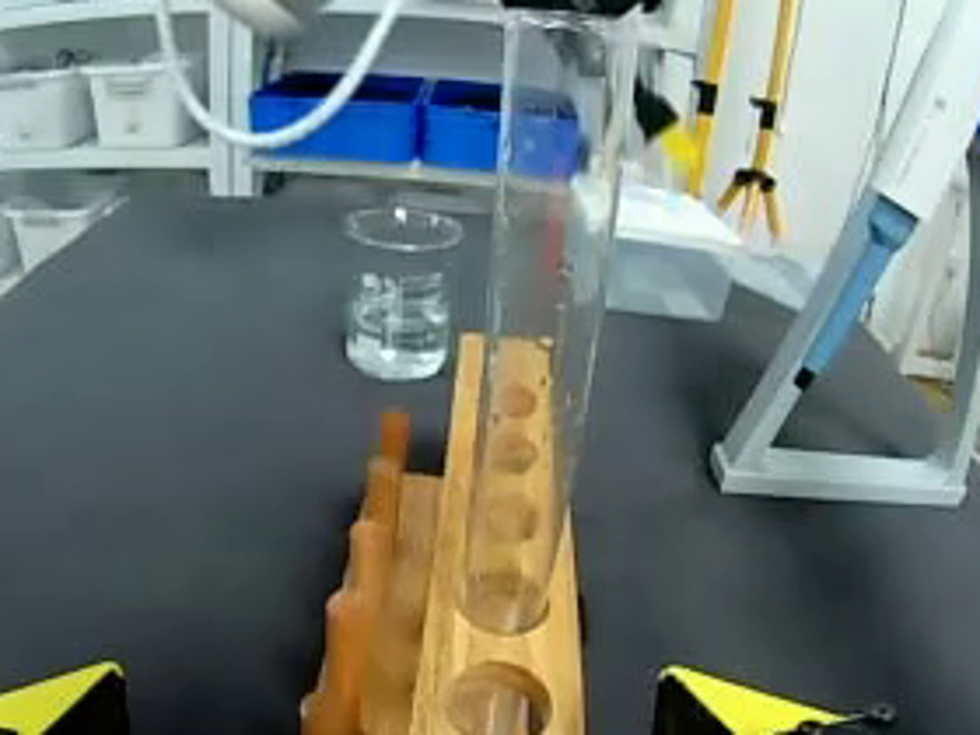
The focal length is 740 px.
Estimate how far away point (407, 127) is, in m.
1.689
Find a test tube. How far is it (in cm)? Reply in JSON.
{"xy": [565, 134], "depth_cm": 10.5}
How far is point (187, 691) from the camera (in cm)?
23.4
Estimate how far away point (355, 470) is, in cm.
34.5
